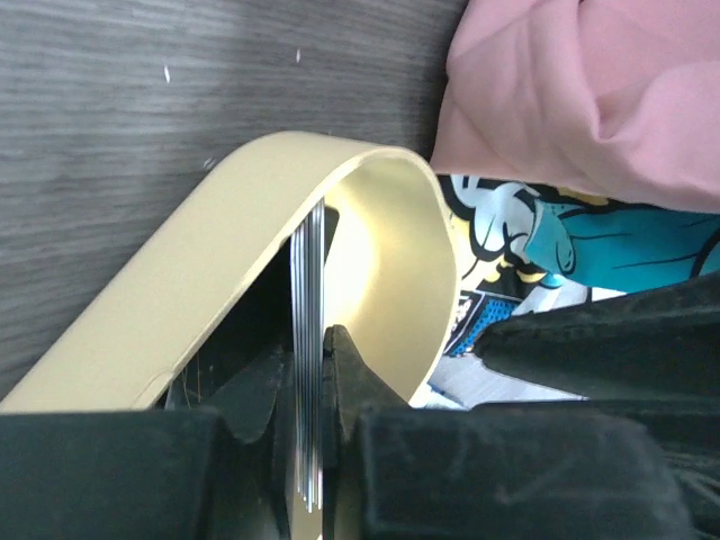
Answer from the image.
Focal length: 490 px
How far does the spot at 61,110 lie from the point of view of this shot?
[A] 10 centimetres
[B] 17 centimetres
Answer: A
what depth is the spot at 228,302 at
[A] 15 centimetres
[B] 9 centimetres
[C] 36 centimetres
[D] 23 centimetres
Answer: B
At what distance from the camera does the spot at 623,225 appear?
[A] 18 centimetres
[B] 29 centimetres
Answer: A
